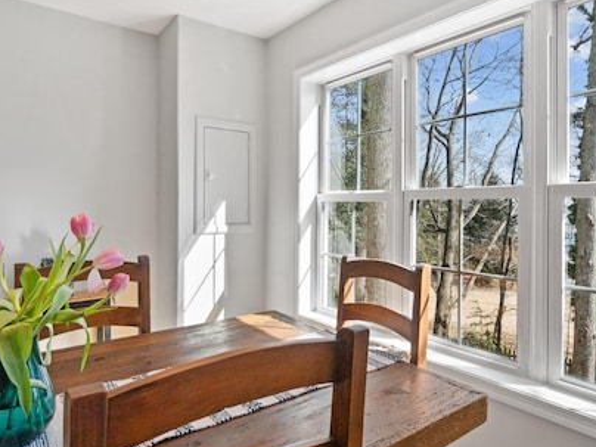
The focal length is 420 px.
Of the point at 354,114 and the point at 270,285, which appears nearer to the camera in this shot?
the point at 354,114

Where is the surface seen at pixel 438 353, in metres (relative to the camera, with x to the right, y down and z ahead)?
(0.66, 0.60, 1.90)

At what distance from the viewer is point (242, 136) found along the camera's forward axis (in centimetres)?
291

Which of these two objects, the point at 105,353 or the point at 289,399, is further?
the point at 105,353

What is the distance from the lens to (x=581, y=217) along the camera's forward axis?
145 cm

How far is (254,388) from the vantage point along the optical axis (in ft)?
1.98

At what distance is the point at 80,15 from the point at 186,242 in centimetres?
156

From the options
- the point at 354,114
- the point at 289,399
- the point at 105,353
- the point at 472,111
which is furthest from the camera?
the point at 354,114

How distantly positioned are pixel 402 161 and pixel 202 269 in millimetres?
1447

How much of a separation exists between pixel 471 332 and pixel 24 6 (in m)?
3.04

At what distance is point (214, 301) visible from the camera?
2.83 metres

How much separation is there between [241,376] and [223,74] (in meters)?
2.56

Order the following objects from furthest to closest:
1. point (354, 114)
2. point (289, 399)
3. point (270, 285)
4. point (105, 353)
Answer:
point (270, 285)
point (354, 114)
point (105, 353)
point (289, 399)

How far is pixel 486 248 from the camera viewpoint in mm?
1772

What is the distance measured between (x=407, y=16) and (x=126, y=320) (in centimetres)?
183

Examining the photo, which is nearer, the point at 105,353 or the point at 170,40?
the point at 105,353

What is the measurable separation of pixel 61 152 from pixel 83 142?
0.14 meters

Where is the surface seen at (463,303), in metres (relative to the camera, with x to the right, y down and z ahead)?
(0.77, 0.37, 1.87)

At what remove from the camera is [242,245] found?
294cm

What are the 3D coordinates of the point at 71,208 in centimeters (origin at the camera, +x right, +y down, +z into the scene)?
(-138, -10, 276)

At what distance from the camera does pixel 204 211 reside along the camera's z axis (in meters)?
2.78

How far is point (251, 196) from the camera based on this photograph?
297cm

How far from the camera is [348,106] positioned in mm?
2577
